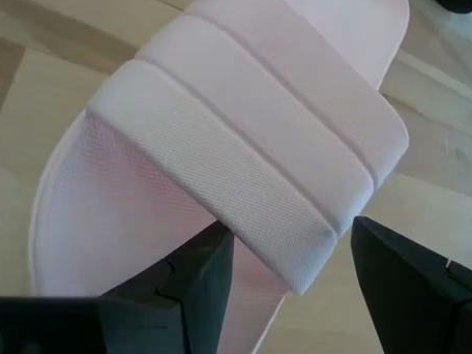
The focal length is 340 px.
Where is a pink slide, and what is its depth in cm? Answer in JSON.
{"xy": [240, 130], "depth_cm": 10.2}
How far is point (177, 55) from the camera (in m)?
0.101
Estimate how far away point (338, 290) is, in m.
0.172
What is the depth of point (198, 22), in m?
0.103
